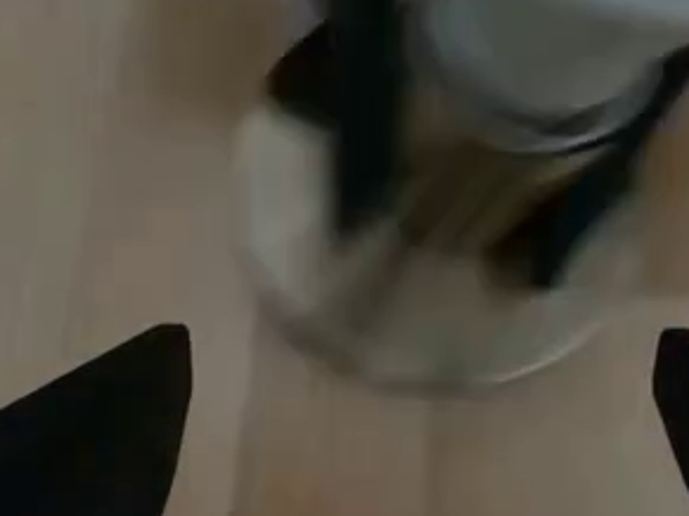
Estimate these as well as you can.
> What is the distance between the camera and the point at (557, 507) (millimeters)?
179 mm.
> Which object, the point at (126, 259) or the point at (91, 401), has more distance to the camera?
The point at (126, 259).
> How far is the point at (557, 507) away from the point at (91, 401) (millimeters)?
129 mm.
